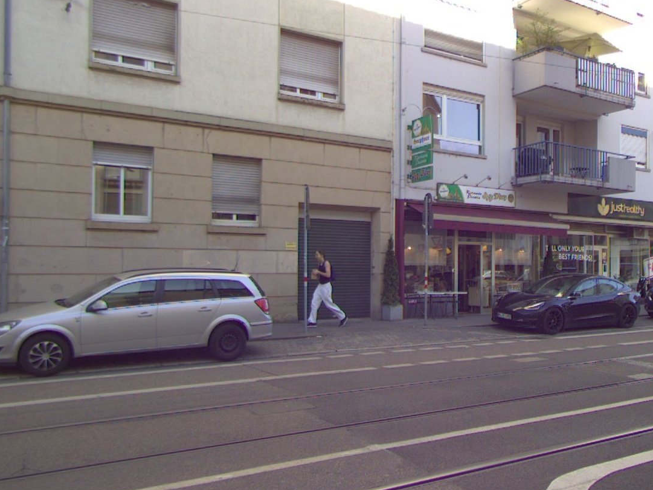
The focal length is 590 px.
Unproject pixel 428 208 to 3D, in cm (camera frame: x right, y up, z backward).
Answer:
(285, 98, -1638)

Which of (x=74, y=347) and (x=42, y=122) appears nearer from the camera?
(x=74, y=347)

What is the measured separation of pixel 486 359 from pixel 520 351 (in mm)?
1389

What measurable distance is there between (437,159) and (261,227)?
18.6ft

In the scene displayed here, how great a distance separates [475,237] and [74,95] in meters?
14.2

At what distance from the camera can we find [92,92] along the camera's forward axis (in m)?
13.5

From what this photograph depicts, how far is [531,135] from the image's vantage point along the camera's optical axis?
66.7 ft

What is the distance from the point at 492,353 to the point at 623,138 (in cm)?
1506

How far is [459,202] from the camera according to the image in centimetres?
1782

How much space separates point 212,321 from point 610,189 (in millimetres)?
16137

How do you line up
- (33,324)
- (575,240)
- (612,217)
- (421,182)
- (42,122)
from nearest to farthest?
(33,324) → (42,122) → (421,182) → (612,217) → (575,240)

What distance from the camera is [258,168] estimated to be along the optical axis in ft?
49.4

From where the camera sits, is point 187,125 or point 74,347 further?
point 187,125

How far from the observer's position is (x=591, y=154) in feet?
66.6

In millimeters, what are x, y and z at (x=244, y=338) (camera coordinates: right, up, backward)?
(-1604, -1828, -12424)

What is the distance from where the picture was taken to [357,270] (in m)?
16.6

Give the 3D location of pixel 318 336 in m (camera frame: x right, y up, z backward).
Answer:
(-0.13, -1.88, -12.79)

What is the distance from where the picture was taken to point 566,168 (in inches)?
831

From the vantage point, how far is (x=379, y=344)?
1184cm

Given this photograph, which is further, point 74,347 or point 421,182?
point 421,182

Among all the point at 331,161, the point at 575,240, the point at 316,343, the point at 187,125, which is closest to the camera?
the point at 316,343

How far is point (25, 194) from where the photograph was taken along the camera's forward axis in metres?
13.0

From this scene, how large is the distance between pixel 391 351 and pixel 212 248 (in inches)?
229
